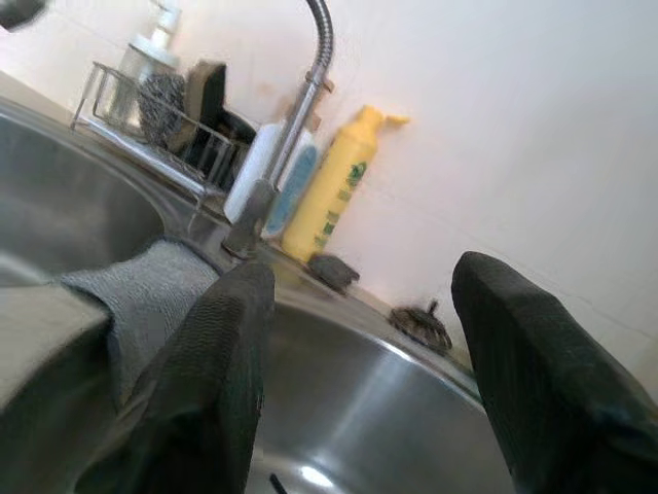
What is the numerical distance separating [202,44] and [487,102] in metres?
0.356

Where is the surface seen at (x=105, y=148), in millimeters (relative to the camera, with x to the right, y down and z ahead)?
(-259, -106, 478)

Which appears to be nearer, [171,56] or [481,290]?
[481,290]

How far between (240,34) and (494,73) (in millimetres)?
307

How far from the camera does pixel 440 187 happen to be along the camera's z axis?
47.6cm

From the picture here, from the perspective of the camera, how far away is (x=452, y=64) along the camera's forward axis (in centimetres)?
46.3

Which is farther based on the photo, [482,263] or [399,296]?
[399,296]

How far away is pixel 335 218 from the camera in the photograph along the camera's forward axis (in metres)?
0.476

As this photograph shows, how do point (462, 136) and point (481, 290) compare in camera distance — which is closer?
point (481, 290)

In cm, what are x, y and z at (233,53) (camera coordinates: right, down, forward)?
(-12.0, -23.5, 51.9)

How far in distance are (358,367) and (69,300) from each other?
0.256 meters

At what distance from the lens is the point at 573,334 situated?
6.4 cm

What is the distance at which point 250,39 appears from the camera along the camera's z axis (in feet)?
1.682

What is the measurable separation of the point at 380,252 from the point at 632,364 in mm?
295

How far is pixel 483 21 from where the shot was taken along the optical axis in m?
0.453

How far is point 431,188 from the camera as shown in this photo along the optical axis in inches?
18.82

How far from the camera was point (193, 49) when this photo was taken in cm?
52.8

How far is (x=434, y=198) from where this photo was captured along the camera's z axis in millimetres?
478

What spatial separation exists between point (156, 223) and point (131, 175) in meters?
0.097

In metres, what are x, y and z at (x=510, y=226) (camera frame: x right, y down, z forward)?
(0.202, -0.016, 0.464)

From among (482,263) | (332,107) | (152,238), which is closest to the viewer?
(482,263)

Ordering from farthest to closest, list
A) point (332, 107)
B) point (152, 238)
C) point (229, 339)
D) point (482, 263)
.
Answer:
point (332, 107)
point (152, 238)
point (482, 263)
point (229, 339)

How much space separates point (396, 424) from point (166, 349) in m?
0.363
